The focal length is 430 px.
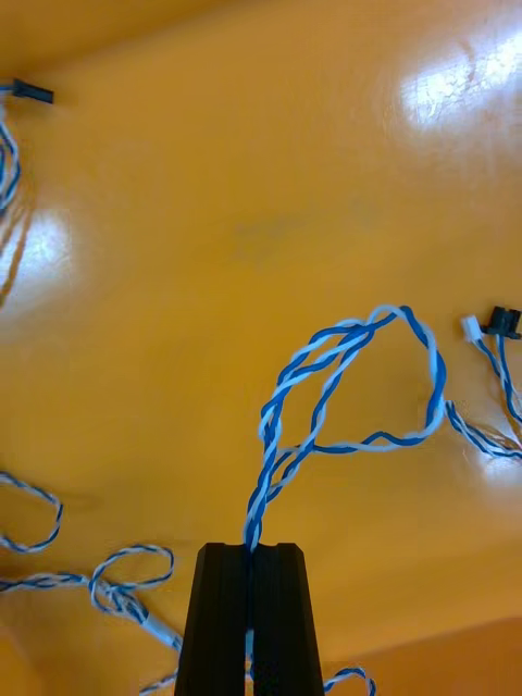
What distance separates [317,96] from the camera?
0.424ft

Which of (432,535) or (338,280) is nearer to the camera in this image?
(338,280)

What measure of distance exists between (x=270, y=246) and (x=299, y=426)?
0.223 feet

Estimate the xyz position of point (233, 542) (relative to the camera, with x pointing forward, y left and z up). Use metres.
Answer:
(0.179, 0.008, -0.081)

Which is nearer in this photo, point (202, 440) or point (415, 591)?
point (202, 440)

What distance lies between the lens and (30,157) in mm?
132

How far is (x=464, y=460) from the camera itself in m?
0.17

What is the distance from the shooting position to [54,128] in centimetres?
13.0

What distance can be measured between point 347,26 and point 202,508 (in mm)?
173

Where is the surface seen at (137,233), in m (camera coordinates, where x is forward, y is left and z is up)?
(0.140, 0.037, 0.037)

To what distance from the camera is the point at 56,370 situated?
15.3 cm

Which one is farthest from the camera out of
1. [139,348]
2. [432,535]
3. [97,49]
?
[432,535]

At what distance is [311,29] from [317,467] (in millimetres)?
147

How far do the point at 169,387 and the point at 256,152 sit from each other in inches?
3.34

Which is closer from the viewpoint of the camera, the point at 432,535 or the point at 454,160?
the point at 454,160

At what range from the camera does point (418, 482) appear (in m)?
0.17

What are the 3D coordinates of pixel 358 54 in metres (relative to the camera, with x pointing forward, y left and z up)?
(0.126, -0.032, 0.087)

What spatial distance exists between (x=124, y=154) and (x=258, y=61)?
49 mm

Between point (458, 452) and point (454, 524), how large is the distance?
1.39 inches

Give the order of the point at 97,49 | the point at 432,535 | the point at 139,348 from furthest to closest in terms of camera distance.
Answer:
the point at 432,535
the point at 139,348
the point at 97,49

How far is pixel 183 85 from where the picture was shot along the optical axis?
0.13 metres

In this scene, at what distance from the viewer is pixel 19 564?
0.586 ft

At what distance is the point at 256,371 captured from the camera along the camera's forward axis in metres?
0.15
